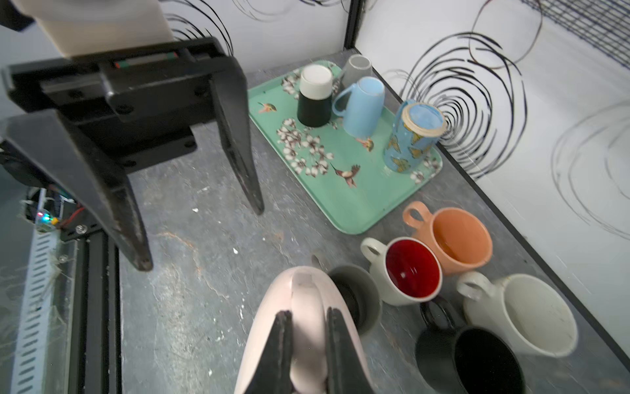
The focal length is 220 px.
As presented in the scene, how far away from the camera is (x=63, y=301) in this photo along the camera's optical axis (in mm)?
346

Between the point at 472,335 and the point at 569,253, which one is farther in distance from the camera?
the point at 569,253

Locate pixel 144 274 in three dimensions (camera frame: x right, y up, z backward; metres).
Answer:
(-0.277, -0.124, -0.373)

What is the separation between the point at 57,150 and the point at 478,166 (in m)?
0.65

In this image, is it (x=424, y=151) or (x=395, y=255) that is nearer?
(x=395, y=255)

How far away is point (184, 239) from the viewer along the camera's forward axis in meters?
0.40

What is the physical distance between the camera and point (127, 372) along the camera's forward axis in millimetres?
312

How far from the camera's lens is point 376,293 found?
27.0cm

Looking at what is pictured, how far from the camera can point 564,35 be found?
33.8cm

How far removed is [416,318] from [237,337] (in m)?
0.29

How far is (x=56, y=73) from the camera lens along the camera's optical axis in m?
0.10

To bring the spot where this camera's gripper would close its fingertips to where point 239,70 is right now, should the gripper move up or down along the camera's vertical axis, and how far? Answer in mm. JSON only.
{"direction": "up", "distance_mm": 120}

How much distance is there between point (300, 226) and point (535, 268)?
0.44m

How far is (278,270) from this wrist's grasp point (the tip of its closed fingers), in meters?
0.30

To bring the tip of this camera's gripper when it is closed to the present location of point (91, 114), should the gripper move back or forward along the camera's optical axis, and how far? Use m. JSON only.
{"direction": "forward", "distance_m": 0.027}

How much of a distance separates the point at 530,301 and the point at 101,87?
502 millimetres

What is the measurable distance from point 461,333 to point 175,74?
36.8 centimetres

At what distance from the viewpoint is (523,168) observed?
0.43 m

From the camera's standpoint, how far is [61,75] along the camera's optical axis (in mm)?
106

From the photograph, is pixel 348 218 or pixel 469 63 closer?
pixel 348 218

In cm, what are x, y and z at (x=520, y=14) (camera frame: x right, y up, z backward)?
(36.4, 28.9, -37.8)

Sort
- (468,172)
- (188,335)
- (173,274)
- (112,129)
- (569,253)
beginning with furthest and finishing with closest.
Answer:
(468,172) > (569,253) > (173,274) > (188,335) > (112,129)

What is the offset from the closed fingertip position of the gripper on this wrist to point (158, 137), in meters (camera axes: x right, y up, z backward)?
(-0.101, 0.088, -0.058)

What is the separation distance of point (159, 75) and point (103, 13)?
27mm

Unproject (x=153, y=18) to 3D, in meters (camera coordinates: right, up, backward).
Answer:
(-0.075, 0.081, -0.108)

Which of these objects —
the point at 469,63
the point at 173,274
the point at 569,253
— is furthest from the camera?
the point at 469,63

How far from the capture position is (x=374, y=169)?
494 millimetres
